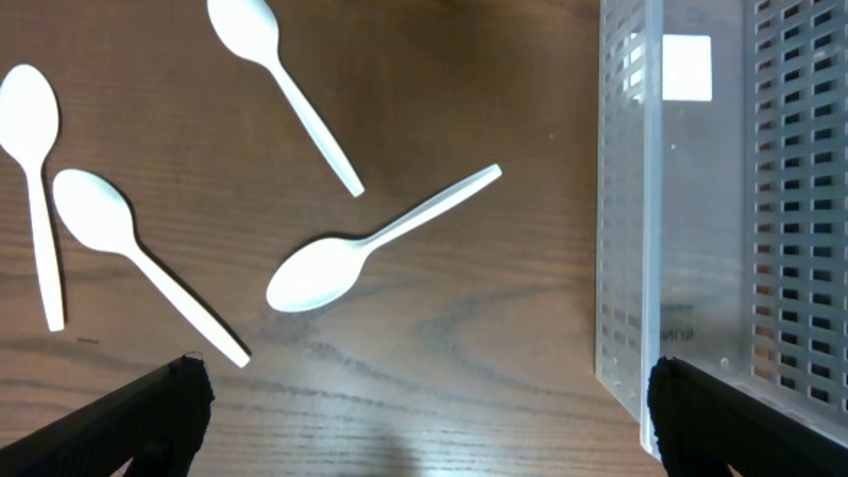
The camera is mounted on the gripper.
gripper tip distance to the white spoon at x=94, y=210 = 0.291 meters
gripper tip distance to the white container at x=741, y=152 = 0.324 meters
